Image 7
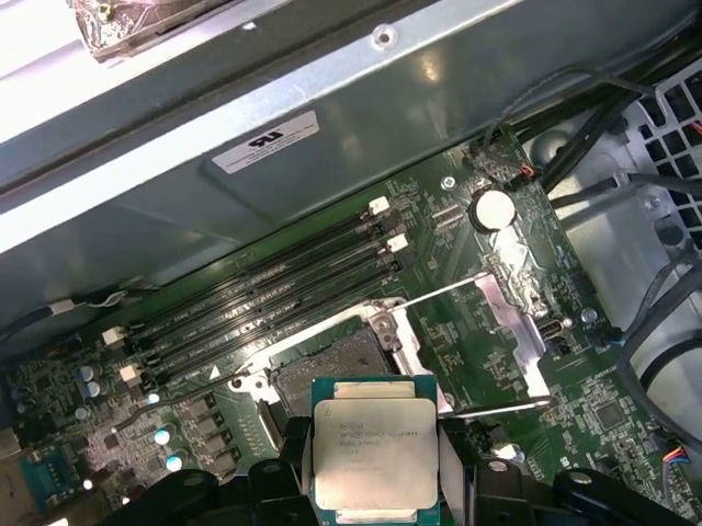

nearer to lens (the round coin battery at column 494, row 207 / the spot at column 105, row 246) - The spot at column 105, row 246
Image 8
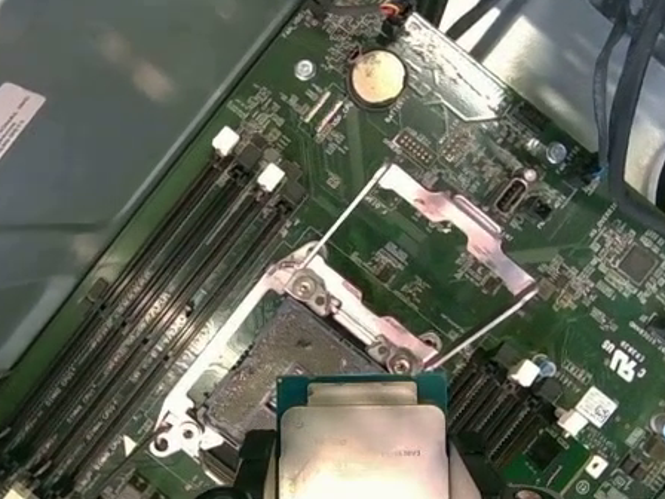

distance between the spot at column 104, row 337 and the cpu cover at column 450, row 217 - 5.5 inches
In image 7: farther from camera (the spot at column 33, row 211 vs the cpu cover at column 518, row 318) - The cpu cover at column 518, row 318
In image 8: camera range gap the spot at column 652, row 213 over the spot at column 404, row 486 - 2.5 inches
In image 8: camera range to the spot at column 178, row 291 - 8.7 inches
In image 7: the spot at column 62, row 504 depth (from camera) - 8.6 inches
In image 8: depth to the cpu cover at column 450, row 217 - 8.8 inches
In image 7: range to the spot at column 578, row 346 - 8.9 inches
